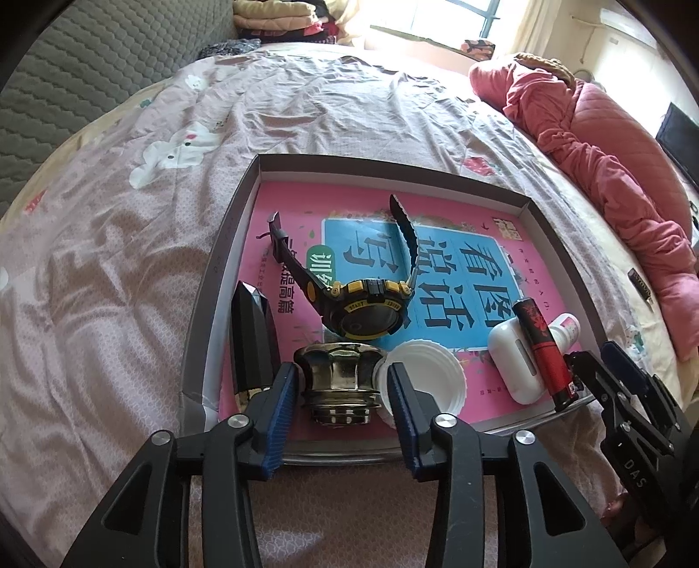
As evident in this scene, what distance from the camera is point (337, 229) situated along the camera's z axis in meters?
0.203

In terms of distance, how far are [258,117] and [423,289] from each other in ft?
1.109

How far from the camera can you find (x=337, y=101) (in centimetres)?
37.3

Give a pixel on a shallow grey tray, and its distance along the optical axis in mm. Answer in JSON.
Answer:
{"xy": [226, 245], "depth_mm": 159}

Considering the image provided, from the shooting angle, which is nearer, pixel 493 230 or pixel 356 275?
pixel 356 275

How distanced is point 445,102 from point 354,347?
0.642 m

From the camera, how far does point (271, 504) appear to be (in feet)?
0.327

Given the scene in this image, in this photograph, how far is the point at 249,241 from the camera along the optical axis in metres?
0.185

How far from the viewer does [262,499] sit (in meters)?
0.100

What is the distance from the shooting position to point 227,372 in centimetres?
13.3

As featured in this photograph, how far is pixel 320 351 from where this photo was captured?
0.111 m

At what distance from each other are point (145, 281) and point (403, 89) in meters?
0.642

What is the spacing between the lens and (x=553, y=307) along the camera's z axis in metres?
0.196

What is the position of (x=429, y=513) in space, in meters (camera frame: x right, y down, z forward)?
(0.047, 0.119, 0.110)

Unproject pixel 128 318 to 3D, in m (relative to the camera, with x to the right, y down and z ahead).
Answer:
(-0.150, 0.013, 0.143)

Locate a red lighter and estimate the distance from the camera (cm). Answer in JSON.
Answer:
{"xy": [542, 350], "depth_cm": 13.4}

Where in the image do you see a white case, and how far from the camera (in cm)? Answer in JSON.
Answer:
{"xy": [513, 365], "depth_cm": 14.1}

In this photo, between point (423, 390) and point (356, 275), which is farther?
point (356, 275)

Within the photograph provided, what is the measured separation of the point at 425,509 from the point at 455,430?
3.51 inches

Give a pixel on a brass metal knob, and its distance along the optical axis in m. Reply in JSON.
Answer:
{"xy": [338, 387], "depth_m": 0.106}

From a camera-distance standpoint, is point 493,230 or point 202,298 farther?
point 493,230

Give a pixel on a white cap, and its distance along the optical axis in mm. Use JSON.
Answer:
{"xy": [433, 372], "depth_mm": 135}
